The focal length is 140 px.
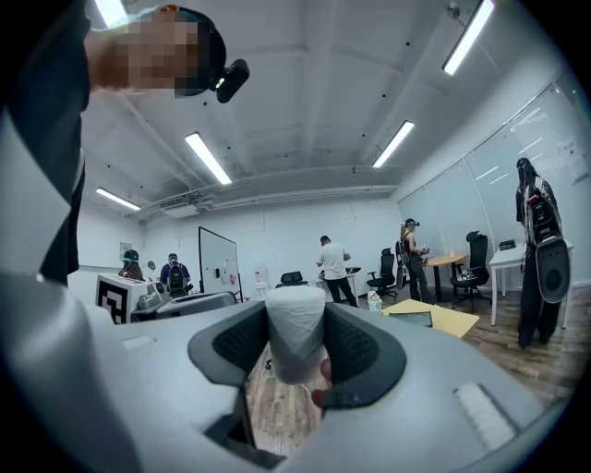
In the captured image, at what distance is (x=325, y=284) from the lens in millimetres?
3009

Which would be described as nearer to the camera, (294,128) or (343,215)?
(294,128)

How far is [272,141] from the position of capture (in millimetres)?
2533

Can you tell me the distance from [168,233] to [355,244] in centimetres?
517.4

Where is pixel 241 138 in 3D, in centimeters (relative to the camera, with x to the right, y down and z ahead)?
(-109.5, -183.4, 229.4)

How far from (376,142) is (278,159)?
2.205 metres

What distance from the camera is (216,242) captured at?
1591 millimetres

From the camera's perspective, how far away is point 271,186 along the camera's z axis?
3453 millimetres

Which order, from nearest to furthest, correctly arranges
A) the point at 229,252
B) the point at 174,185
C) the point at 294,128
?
the point at 229,252, the point at 294,128, the point at 174,185

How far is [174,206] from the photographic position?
264.0 cm

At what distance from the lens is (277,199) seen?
2974mm

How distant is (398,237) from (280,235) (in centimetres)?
307.8

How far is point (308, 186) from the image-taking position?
136.95 inches

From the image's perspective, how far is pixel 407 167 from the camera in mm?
2597

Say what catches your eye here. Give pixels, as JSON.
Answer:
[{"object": "small white roll", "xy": [296, 332]}]

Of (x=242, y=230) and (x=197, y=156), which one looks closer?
(x=197, y=156)

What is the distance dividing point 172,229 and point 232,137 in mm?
3160

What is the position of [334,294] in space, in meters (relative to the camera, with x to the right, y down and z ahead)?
(0.647, 1.085, 2.272)
